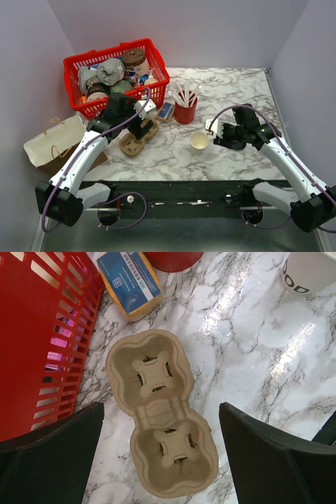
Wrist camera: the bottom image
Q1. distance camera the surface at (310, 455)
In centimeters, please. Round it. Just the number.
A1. 5

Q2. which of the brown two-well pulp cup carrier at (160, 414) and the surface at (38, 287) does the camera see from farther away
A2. brown two-well pulp cup carrier at (160, 414)

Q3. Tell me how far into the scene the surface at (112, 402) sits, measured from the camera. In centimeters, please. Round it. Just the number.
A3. 34

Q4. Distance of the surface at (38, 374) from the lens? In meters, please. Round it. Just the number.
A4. 0.23

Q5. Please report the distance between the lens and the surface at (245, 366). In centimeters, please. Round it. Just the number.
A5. 31

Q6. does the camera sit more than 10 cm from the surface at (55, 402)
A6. yes

